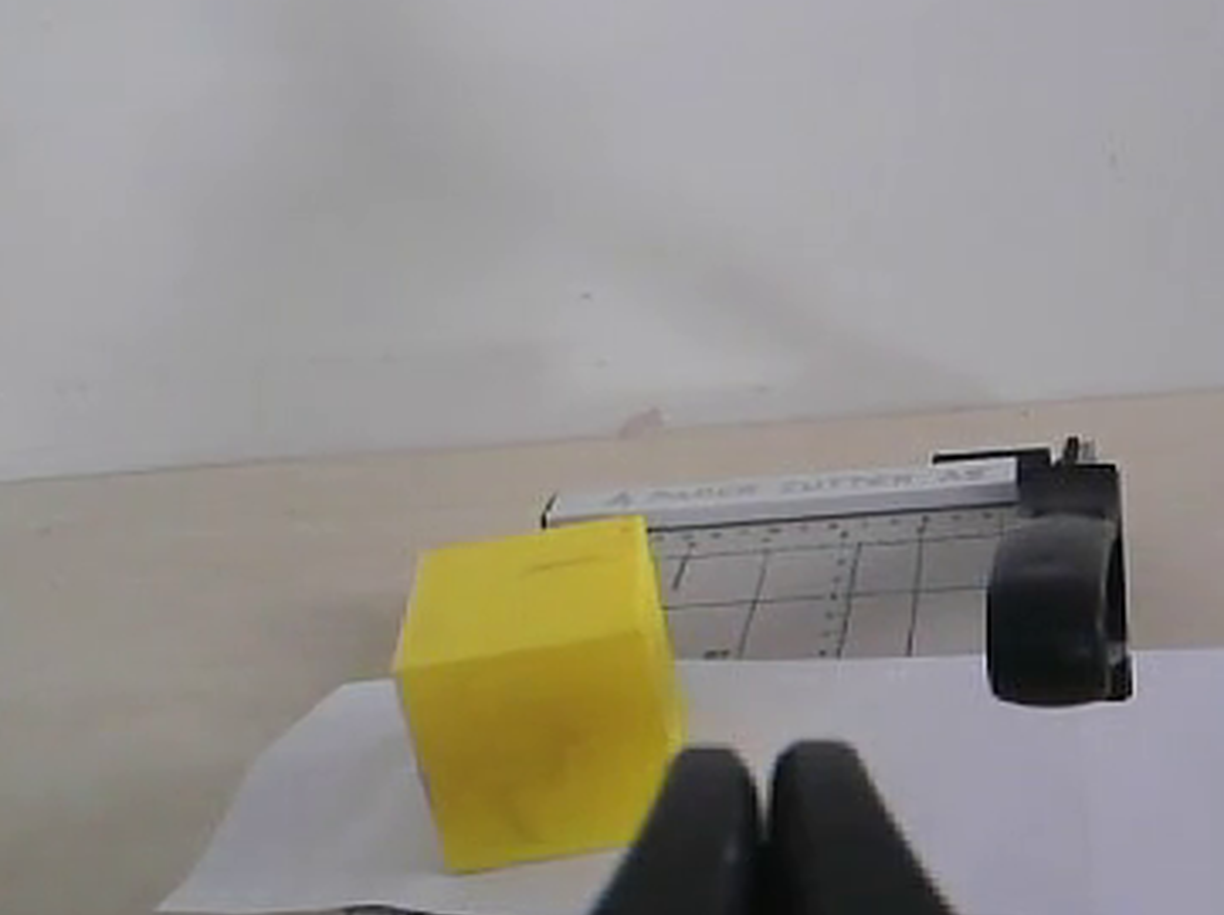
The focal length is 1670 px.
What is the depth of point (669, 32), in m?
0.649
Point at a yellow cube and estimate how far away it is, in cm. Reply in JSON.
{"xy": [530, 665], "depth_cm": 39.1}
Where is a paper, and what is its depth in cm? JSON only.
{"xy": [1073, 818], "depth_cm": 39.1}
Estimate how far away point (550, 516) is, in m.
0.575
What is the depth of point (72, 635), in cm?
65.7
